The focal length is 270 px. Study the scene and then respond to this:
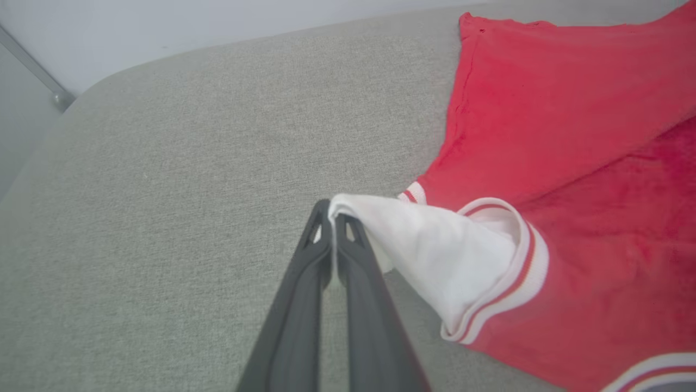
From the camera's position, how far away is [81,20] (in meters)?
0.50

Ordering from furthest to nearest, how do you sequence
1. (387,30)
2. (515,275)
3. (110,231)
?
(387,30) > (110,231) > (515,275)

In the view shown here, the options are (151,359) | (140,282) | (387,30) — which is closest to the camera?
(151,359)

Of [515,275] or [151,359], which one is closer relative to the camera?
[515,275]

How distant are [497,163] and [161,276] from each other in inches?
9.76

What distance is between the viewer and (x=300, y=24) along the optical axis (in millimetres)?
556

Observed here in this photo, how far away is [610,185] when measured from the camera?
0.17m

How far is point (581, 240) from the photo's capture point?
6.08 inches

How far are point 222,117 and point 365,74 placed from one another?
0.15 metres

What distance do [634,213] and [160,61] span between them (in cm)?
54.7

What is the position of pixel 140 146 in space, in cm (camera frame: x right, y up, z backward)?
(-20.5, 4.0, -25.6)

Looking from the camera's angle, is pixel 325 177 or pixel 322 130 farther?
pixel 322 130

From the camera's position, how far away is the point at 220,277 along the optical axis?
0.17 m

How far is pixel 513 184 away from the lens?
177 millimetres

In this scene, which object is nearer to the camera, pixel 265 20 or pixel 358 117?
pixel 358 117

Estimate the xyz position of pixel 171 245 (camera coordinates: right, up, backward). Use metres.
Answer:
(-0.128, -0.042, -0.189)

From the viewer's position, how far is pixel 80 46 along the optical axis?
1.770 ft

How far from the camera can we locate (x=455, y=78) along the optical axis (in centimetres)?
25.5

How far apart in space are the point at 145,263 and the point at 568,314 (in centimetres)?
26.3

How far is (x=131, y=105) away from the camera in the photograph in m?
0.31

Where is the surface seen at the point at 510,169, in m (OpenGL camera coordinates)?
(0.114, 0.013, -0.186)

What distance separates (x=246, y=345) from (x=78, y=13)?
2.404 ft

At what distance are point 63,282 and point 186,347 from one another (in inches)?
4.71
